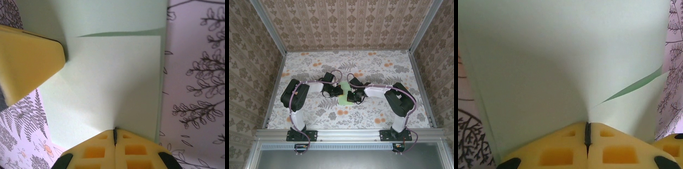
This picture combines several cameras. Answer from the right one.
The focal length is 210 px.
(1) In the image from the wrist camera, what shift lines the gripper up on the pale green paper @ (x=570, y=22)?
Solution: left: 0.2 inches, then up: 2.0 inches
